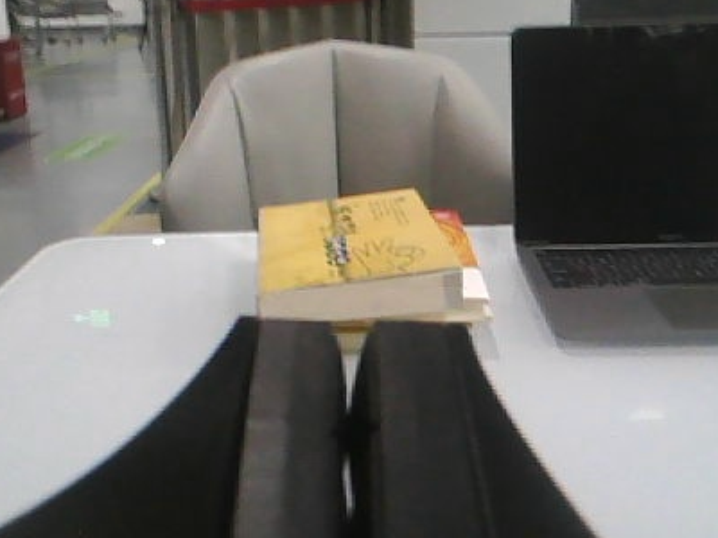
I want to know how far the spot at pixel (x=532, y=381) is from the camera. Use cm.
Approximately 60.5 cm.
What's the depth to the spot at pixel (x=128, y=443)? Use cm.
Maybe 8.7 cm.
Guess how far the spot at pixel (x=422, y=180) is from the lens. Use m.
Depth: 1.191 m.
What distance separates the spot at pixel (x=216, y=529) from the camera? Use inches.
Around 3.0 in.
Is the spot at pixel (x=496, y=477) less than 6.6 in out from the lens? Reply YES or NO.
YES
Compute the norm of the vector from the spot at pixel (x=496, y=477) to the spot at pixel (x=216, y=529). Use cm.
2.7 cm or so.
